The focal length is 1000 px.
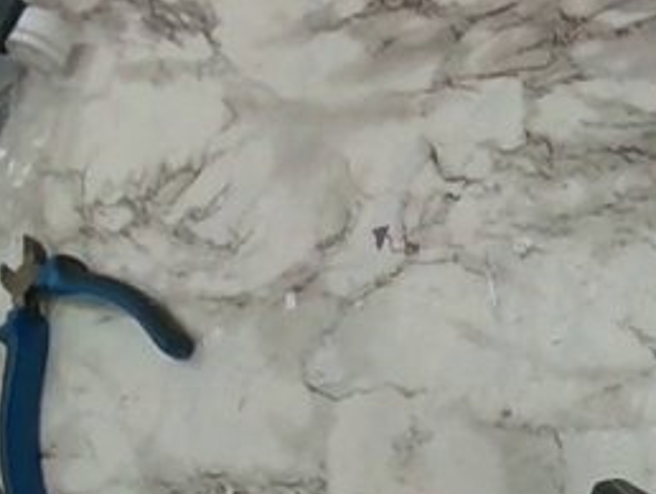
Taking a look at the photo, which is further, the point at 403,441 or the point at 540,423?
the point at 403,441

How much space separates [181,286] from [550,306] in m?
0.182

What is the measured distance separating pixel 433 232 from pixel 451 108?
0.050 metres

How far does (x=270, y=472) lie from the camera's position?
0.362 metres

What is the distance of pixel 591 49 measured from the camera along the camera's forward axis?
34.4 cm

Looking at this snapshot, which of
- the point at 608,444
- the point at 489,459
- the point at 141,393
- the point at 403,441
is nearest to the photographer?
the point at 608,444

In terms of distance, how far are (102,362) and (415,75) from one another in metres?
0.190

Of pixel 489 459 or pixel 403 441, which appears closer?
pixel 489 459

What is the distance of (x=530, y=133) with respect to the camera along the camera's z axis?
0.345 metres

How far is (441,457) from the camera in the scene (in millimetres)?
316

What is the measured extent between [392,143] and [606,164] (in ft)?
0.303

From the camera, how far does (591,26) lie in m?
0.348

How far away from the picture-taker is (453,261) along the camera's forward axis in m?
0.345

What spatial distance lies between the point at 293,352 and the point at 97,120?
219 millimetres

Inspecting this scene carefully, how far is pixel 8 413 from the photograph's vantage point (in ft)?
1.500

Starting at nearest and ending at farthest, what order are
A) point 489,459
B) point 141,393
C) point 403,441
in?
point 489,459, point 403,441, point 141,393

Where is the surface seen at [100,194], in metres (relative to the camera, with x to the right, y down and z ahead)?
(-0.114, -0.025, 0.507)

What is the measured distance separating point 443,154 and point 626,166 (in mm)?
74

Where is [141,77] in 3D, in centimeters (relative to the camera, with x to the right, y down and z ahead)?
(-9.5, -8.5, 52.3)

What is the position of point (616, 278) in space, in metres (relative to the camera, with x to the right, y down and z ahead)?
(0.087, 0.010, 0.302)

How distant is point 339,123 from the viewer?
412 millimetres

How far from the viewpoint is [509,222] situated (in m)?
0.336

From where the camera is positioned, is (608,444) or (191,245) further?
(191,245)
